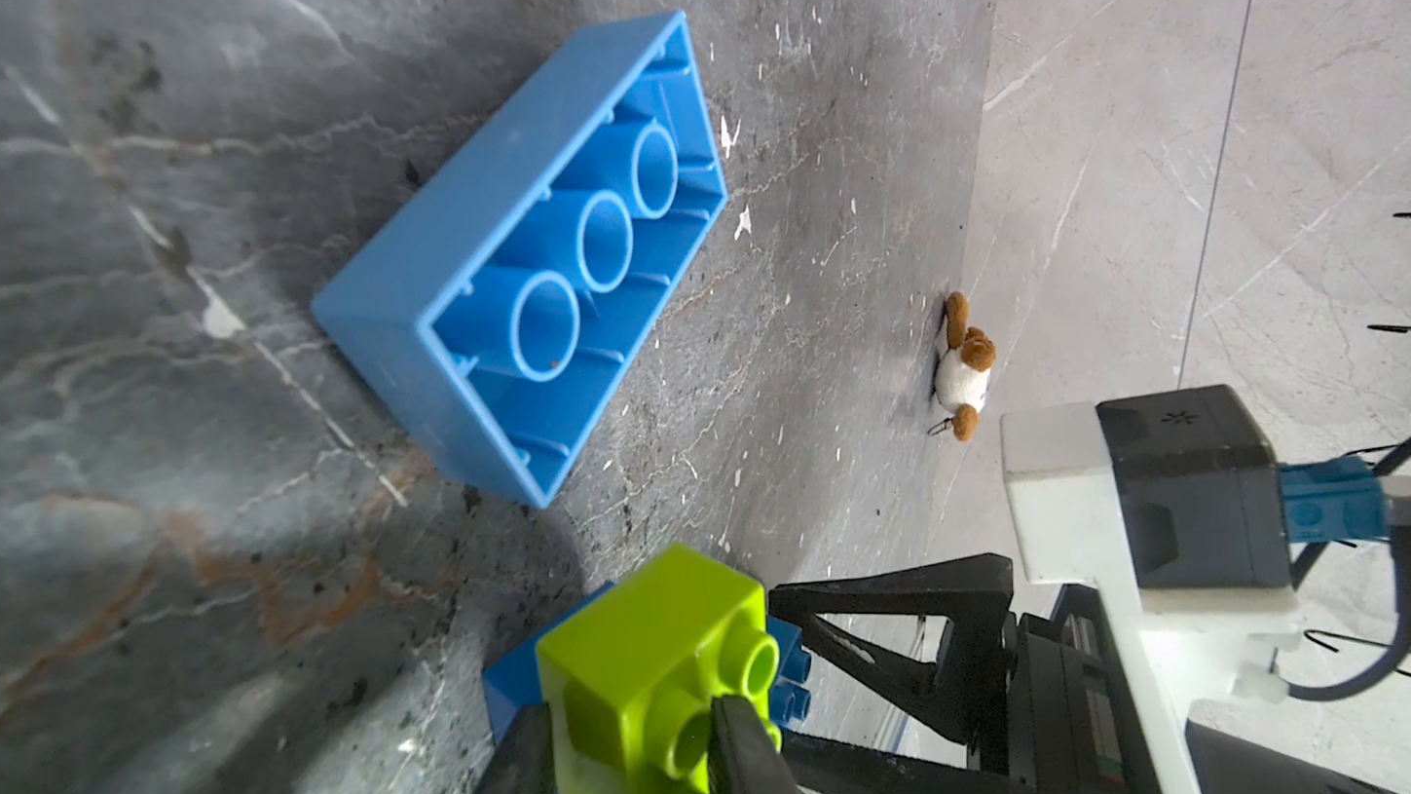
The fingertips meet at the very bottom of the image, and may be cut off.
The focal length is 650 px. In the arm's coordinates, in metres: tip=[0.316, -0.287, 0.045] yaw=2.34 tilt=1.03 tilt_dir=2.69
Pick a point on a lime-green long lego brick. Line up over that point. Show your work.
Lime-green long lego brick: at (649, 675)
Spot straight below the gripper: (629, 745)
Gap right in the picture ≈ -0.002 m
Gap up in the picture ≈ 0.013 m
Picture right, in the arm's axes = (cos(yaw), sin(yaw)) = (cos(2.34), sin(2.34)) = (-0.696, 0.718)
Picture up, in the arm's axes = (-sin(yaw), cos(yaw)) = (-0.718, -0.696)
Move = gap right × picture right + gap up × picture up = -0.002 × (-0.696, 0.718) + 0.013 × (-0.718, -0.696) = (-0.008, -0.010) m
Goal = tip + move = (0.316, -0.287) + (-0.008, -0.010) = (0.308, -0.297) m
Distance to move = √((-0.008)² + (-0.010)²) = 0.013 m
Lined up before moving (within 0.02 m)? 0.013 < 0.02, so yes
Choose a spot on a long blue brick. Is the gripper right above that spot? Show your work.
Long blue brick: at (517, 261)
Spot straight below the gripper: (629, 745)
Gap right in the picture ≈ -0.008 m
Gap up in the picture ≈ 0.065 m
Picture right, in the arm's axes = (cos(yaw), sin(yaw)) = (cos(2.34), sin(2.34)) = (-0.696, 0.718)
Picture up, in the arm's axes = (-sin(yaw), cos(yaw)) = (-0.718, -0.696)
Move = gap right × picture right + gap up × picture up = -0.008 × (-0.696, 0.718) + 0.065 × (-0.718, -0.696) = (-0.041, -0.051) m
Goal = tip + move = (0.316, -0.287) + (-0.041, -0.051) = (0.275, -0.338) m
Distance to move = √((-0.041)² + (-0.051)²) = 0.065 m
Lined up (within 0.02 m)? 0.065 ≥ 0.02, so no
